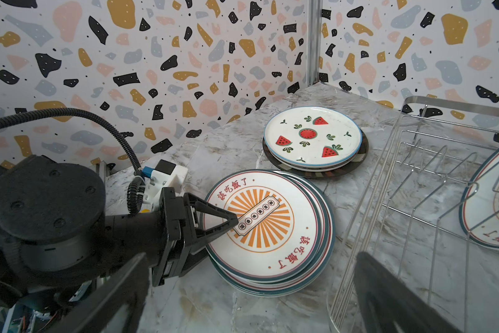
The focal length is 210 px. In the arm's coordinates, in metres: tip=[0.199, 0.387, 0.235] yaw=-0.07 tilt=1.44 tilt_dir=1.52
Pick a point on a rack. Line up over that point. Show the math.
Rack: pixel (491, 290)
Spot straight below the gripper: below the picture
Gap right in the picture ≈ 0.260 m
Gap up in the picture ≈ 0.062 m
Picture right, in the arm's axes = (cos(yaw), sin(yaw)) = (cos(-0.07), sin(-0.07)) = (0.998, -0.070)
Picture up, in the arm's axes = (-sin(yaw), cos(yaw)) = (0.070, 0.998)
Move = gap right · picture right + gap up · picture up = 0.260 · (0.998, -0.070) + 0.062 · (0.070, 0.998) = (0.264, 0.044) m
Target = tip + move = (0.199, 0.387) + (0.264, 0.044) = (0.463, 0.431) m
Distance to move = √(0.264² + 0.044²) = 0.268 m
Lined up to begin with (within 0.02 m)? 0.268 ≥ 0.02, so no
